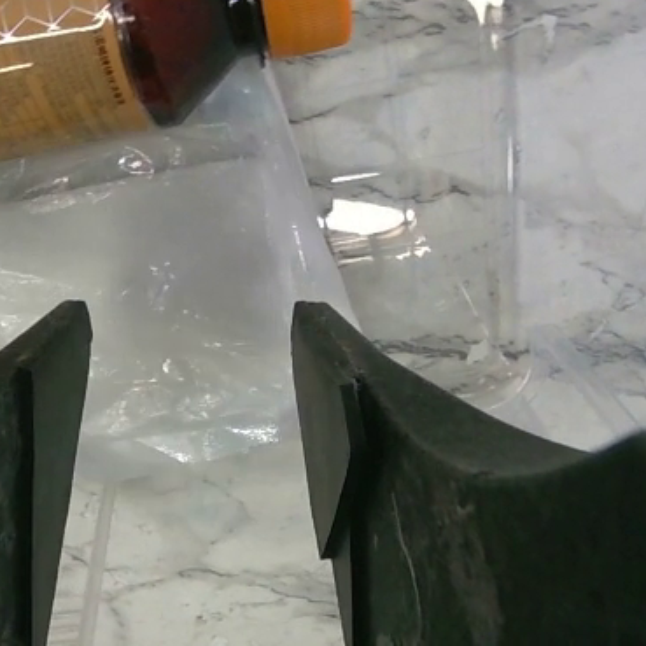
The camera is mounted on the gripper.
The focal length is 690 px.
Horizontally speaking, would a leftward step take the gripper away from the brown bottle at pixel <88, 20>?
Nope.
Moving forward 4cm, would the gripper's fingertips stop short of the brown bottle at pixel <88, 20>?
Nope.
